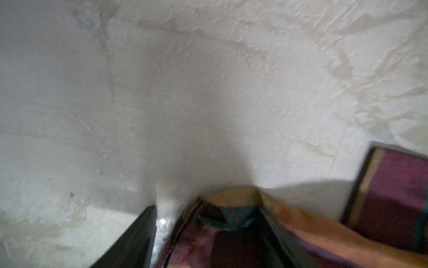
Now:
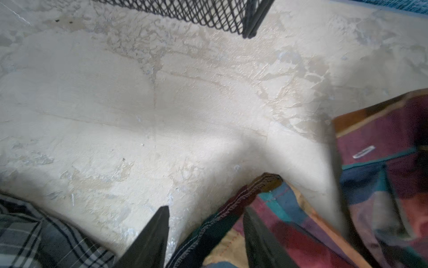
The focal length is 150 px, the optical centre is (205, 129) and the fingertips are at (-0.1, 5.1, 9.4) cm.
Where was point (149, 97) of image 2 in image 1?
[100, 80]
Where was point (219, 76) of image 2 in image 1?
[247, 28]
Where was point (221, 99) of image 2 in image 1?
[248, 82]
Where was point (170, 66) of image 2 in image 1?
[135, 6]
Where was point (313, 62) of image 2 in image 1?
out of view
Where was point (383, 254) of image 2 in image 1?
out of view
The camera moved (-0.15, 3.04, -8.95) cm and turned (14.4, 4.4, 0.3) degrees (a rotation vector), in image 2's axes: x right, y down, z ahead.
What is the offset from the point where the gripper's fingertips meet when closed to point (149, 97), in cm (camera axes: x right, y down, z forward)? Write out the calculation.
Match in image 1: (100, 80)
Lens distortion: small
With the camera's turn undone = (100, 80) rotated by (-14.4, -4.4, -0.3) degrees = (87, 118)
Disparity in x = 87 − 149 = -62 px
Pixels from centre = 87 − 205 = -118 px
Depth = (focal length × move right − pixels from centre × move ahead) / disparity = (150 × (-0.15) − (-118) × (-8.95)) / (-62) = (-22.5 − 1056.1) / (-62) = -1078.6 / (-62) = 17.4 cm
Right of the camera ≈ -6.4 cm
Down from the camera ≈ -3.5 cm
From the fingertips = (right, down, depth) − fingertips = (-6.4, -3.5, 17.4) − (-0.1, 5.1, 9.4) = (-6.3, -8.6, 8.0) cm
Between the fingers? no
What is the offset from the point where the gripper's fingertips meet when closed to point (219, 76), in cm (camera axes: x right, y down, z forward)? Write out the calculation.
Match in image 1: (247, 28)
Lens distortion: small
With the camera's turn undone = (247, 28) rotated by (-14.4, -4.4, -0.3) degrees = (230, 77)
Disparity in x = 230 − 219 = 11 px
Pixels from centre = 230 − 205 = 25 px
Depth = (focal length × move right − pixels from centre × move ahead) / disparity = (150 × (-0.15) − 25 × (-8.95)) / 11 = (-22.5 − (-223.75)) / 11 = 201.25 / 11 = 18.3 cm
Right of the camera ≈ 1.8 cm
Down from the camera ≈ -6.0 cm
From the fingertips = (right, down, depth) − fingertips = (1.8, -6.0, 18.3) − (-0.1, 5.1, 9.4) = (1.9, -11.1, 8.9) cm
Between the fingers? no
